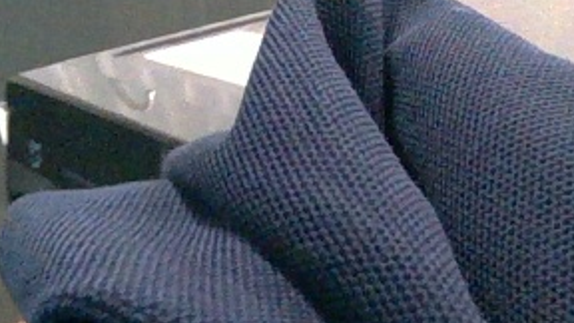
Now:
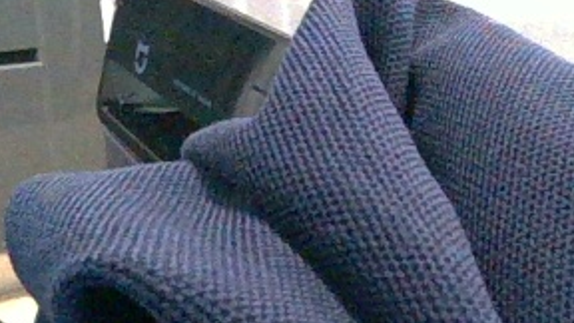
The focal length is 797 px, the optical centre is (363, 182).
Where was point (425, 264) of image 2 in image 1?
moved
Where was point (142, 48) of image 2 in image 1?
[35, 147]
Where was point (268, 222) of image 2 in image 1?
moved
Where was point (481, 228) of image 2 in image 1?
moved
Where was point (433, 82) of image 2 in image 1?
moved
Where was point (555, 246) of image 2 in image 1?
moved
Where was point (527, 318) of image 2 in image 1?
on the gripper
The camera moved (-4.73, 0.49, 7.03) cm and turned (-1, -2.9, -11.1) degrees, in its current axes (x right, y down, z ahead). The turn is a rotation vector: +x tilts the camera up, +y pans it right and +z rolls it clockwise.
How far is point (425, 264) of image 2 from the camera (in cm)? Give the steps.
In image 1: it moved, so can't triangulate
Depth by eye: about 6.6 cm
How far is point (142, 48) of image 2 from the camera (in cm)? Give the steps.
In image 1: (35, 147)
Lens distortion: small
Without the rotation = (35, 147) rotated by (1, 2.9, 11.1) degrees = (94, 76)
Disparity in x = 94 - 142 = -48 px
Pixels from centre = 94 - 363 = -269 px
Depth = (focal length * move right - pixels from centre * move ahead) / disparity = (797 * (-4.73) - (-269) * 7.03) / (-48) = (-3769.81 - (-1891.07)) / (-48) = -1878.74 / (-48) = 39.1 cm
